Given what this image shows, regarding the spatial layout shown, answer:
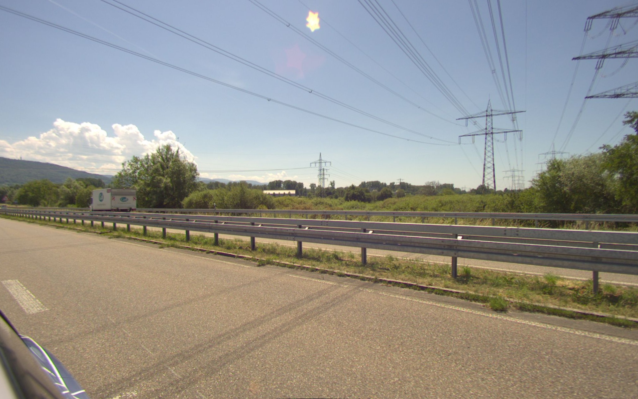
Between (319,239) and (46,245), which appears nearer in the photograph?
(319,239)

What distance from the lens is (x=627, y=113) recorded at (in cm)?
2211

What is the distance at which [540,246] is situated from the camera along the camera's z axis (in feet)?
16.0

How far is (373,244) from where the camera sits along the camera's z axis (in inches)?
268

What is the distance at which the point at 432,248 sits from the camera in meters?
6.05

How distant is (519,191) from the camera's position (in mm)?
35648

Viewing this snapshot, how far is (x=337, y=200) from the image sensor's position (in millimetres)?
66487

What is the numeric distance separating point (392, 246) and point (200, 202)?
52.7 metres

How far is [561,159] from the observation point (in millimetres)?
30415

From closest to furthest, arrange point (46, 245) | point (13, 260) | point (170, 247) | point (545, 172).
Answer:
point (13, 260) < point (170, 247) < point (46, 245) < point (545, 172)

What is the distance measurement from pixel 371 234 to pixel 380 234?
707 mm

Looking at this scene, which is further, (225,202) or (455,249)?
(225,202)

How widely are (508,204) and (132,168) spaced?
75.2 metres

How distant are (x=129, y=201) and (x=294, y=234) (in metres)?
32.9

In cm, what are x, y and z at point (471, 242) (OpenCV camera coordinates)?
(262, 72, 554)

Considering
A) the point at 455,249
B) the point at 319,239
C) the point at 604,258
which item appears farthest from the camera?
the point at 319,239

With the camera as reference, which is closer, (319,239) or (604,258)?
(604,258)

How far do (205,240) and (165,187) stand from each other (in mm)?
53219

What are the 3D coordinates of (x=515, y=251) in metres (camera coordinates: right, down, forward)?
(3.15, 0.81, 5.19)

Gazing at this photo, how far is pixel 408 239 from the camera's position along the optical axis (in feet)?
20.7

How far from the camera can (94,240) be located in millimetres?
13828

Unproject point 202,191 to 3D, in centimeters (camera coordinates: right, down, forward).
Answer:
(-2208, -133, 6588)

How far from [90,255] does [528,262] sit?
10.7 metres
